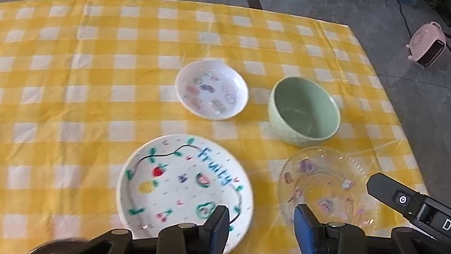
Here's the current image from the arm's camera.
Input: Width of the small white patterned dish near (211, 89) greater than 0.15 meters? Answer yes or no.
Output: no
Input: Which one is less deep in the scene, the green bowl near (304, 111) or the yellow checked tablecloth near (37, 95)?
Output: yellow checked tablecloth
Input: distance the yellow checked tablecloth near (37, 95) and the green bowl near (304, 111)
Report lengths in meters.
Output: 0.362
